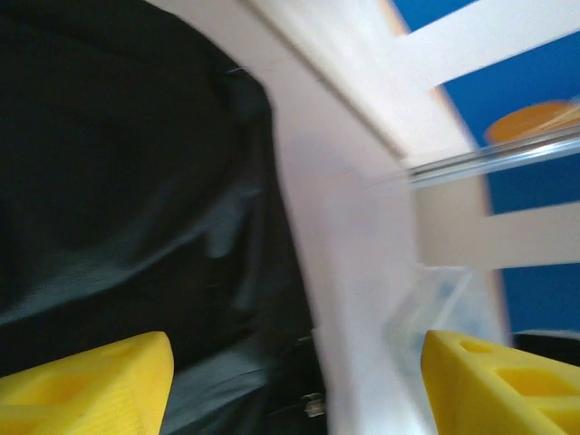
Query: Depth ordering question: the point at (224, 140) in front of the point at (142, 134) relative to the camera?
Result: No
Query: Which is closer: the point at (245, 185), the point at (404, 244)?
Result: The point at (245, 185)
Query: How far does the camera sit from the point at (90, 400)? No need to be exact.
Result: About 0.06 m
